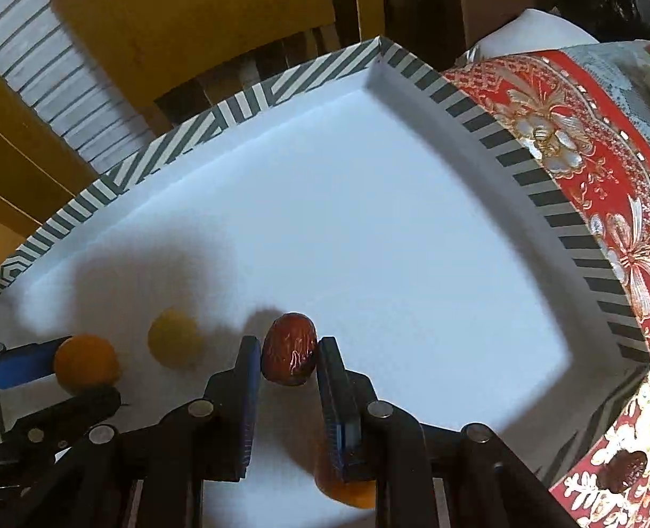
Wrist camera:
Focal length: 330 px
Question: Looking at this photo, what's the depth of point <241, 119>?
A. 16.4 cm B. 32.9 cm
Answer: A. 16.4 cm

Question: Looking at this photo, what's the depth of point <535, 173>?
A. 12.3 cm B. 38.6 cm C. 21.8 cm D. 68.6 cm
Answer: A. 12.3 cm

Question: What depth would a depth sensor at the camera report for point <130, 338>?
A. 7.6 cm B. 28.2 cm C. 14.6 cm D. 54.4 cm
Answer: C. 14.6 cm

